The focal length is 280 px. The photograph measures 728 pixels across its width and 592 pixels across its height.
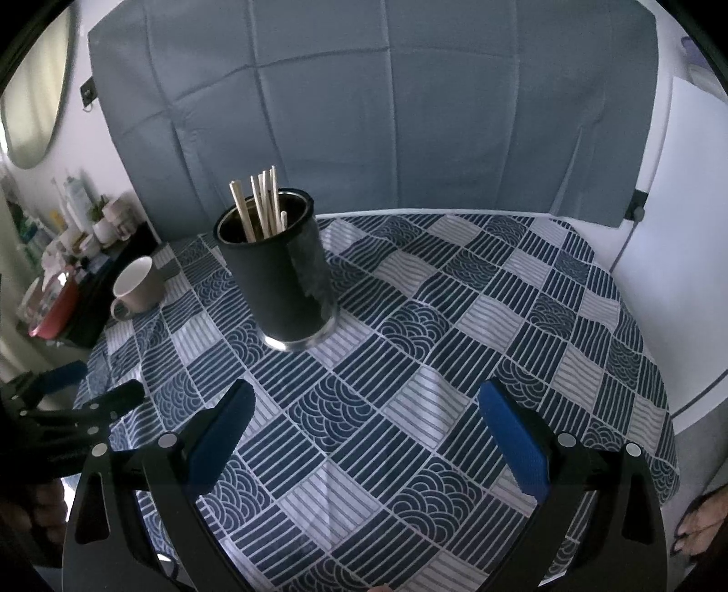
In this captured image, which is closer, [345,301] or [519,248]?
[345,301]

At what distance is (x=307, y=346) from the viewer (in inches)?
13.60

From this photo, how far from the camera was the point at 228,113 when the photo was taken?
0.360 meters

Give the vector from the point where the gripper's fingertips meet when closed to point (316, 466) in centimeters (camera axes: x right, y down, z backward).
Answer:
(-4.8, 13.0, -12.1)

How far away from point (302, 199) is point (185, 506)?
0.285 metres

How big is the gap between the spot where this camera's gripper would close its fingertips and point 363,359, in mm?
203

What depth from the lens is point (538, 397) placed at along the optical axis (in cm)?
27.1

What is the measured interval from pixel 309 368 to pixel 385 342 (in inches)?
3.87

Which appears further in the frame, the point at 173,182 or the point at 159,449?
the point at 173,182

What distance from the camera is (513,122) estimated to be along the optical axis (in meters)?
0.355

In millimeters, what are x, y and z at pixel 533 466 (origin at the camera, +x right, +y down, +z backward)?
(51, 49, -61)

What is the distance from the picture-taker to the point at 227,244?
0.234m

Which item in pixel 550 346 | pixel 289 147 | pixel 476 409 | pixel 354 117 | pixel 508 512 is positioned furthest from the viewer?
pixel 289 147

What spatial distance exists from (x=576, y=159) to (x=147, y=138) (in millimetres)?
862

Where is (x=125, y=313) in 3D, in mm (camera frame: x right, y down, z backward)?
(-477, 20, -417)

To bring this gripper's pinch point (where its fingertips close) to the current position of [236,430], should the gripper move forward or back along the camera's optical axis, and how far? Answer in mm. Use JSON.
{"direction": "back", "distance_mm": 39}

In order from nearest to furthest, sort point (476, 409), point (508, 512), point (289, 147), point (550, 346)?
point (508, 512) → point (476, 409) → point (550, 346) → point (289, 147)

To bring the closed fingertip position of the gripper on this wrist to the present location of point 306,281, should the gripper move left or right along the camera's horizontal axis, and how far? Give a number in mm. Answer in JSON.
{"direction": "left", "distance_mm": 58}

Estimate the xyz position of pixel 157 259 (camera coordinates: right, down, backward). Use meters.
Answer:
(-0.479, -0.103, -0.524)

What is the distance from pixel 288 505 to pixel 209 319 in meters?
0.294

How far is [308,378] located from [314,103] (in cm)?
40.8

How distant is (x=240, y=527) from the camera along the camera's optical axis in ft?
0.662

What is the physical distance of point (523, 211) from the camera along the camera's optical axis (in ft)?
1.632

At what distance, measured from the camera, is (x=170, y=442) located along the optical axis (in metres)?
0.062

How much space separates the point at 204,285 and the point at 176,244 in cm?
21.9

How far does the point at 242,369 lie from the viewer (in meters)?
0.331

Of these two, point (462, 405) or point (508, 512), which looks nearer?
point (508, 512)
